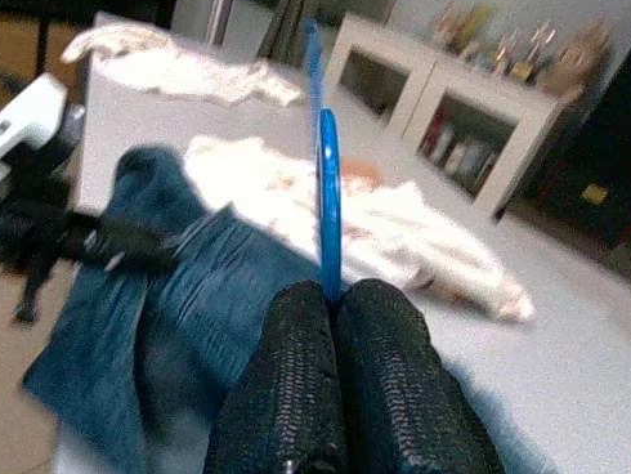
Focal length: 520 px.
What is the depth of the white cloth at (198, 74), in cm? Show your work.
Physical span ~ 45.5 cm
Edge pixels: (73, 38), (291, 102)
Span in pixels = sqrt((291 - 73)**2 + (102 - 38)**2) = 227 px
Depth = focal length * physical span / span in pixels = 520 * 45.5 / 227 = 104.2 cm
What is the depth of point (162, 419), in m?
0.309
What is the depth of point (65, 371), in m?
0.305
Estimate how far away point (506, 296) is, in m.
0.597
